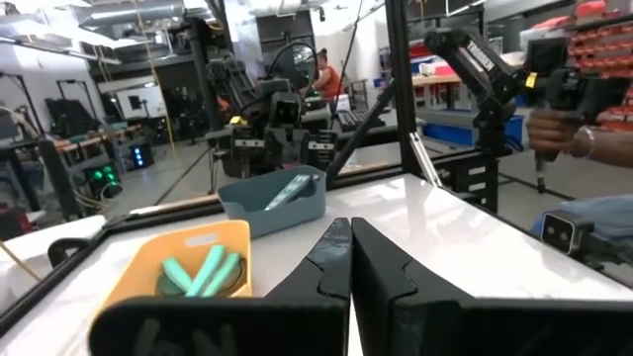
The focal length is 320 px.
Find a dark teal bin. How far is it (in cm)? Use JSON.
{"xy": [244, 196], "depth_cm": 69.5}
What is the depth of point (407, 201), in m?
0.64
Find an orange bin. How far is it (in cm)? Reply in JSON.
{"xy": [185, 245], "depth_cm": 46.1}
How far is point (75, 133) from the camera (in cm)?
444.5
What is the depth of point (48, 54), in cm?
426.8
